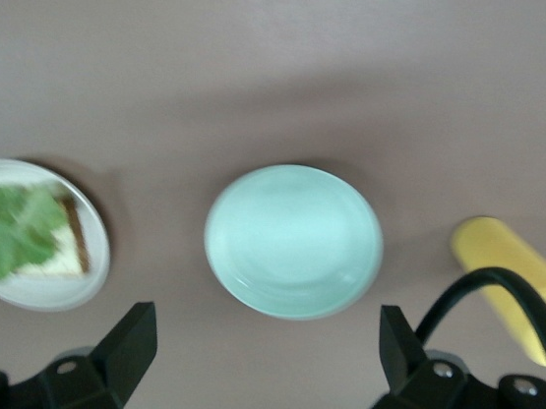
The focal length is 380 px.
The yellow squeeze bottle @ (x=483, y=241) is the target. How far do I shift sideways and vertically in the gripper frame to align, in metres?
right by 0.213m, down by 0.040m

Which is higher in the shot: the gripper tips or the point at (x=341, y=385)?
the gripper tips

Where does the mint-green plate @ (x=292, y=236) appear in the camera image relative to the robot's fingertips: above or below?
above

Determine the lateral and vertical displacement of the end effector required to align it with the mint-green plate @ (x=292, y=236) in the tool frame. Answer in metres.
right by 0.009m, down by 0.049m

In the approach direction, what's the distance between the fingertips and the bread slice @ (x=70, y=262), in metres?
0.304m

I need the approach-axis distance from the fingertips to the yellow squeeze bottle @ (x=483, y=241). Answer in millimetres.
236mm

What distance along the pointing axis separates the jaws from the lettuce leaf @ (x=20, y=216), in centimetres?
29.1cm

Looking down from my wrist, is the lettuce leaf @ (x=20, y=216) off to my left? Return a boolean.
true

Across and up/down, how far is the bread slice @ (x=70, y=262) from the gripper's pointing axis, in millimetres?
left by 270mm, down by 85mm

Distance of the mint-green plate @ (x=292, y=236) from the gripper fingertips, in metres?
0.296m

